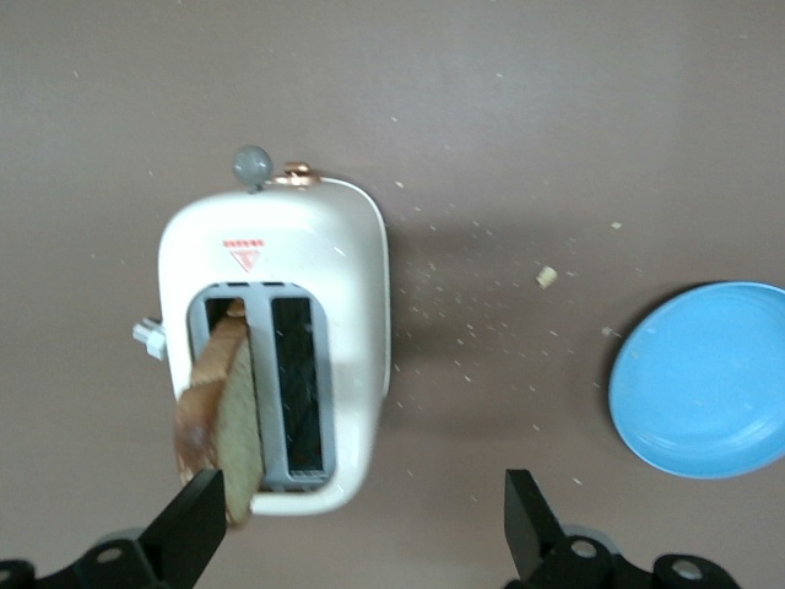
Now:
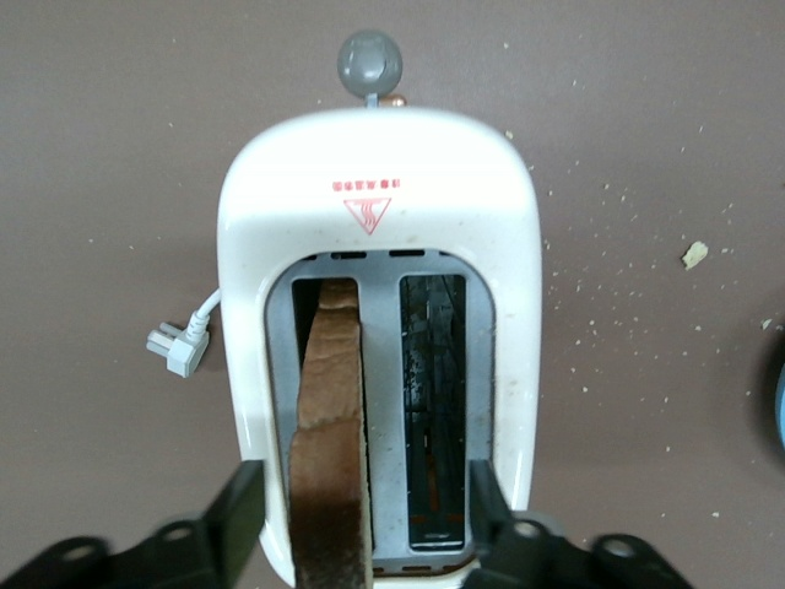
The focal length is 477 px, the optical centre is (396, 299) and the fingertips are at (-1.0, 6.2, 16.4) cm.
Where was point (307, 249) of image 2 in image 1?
[211, 280]
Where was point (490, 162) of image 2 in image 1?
[319, 229]
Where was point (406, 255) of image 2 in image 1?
[273, 285]
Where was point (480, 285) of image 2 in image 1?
[317, 304]
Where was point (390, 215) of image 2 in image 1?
[259, 261]
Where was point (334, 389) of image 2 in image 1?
[212, 364]
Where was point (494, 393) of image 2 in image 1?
[331, 373]
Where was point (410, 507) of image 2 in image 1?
[287, 447]
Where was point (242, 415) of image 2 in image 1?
[176, 383]
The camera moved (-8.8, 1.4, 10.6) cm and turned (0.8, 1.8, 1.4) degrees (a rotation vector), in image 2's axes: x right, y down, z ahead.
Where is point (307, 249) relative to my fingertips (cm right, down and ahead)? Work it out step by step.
Same point in image 1: (211, 280)
Lens distortion: small
With the camera's turn undone = (211, 280) rotated by (-0.8, -1.8, -1.4) degrees = (193, 291)
Shift in x = 193 − 307 = -114 px
Pixels from centre = 193 − 396 = -203 px
Depth = (focal length × move right − pixels from centre × move ahead) / shift = (477 × (-8.8) − (-203) × 10.6) / (-114) = (-4197.6 − (-2151.8)) / (-114) = -2045.8 / (-114) = 17.9 cm
Right of the camera = (x − centre x) × depth / focal length = (307 − 396) × 17.9 / 477 = -3.3 cm
Down from the camera = (y − centre y) × depth / focal length = (249 − 299) × 17.9 / 477 = -1.9 cm
From the fingertips = (right, down, depth) − fingertips = (-3.3, -1.9, 17.9) − (-1.0, 6.2, 16.4) = (-2.3, -8.1, 1.5) cm
If I closed now, would that point be between the fingertips? no
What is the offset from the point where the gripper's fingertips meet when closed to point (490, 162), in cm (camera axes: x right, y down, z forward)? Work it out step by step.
Same point in image 1: (319, 229)
Lens distortion: small
With the camera's turn undone = (319, 229) rotated by (-0.8, -1.8, -1.4) degrees = (302, 238)
Shift in x = 302 − 490 = -188 px
Pixels from centre = 302 − 396 = -94 px
Depth = (focal length × move right − pixels from centre × move ahead) / shift = (477 × (-8.8) − (-94) × 10.6) / (-188) = (-4197.6 − (-996.4)) / (-188) = -3201.2 / (-188) = 17.0 cm
Right of the camera = (x − centre x) × depth / focal length = (490 − 396) × 17.0 / 477 = 3.4 cm
Down from the camera = (y − centre y) × depth / focal length = (162 − 299) × 17.0 / 477 = -4.9 cm
From the fingertips = (right, down, depth) − fingertips = (3.4, -4.9, 17.0) − (-1.0, 6.2, 16.4) = (4.4, -11.1, 0.6) cm
If I closed now, would that point be between the fingertips? no
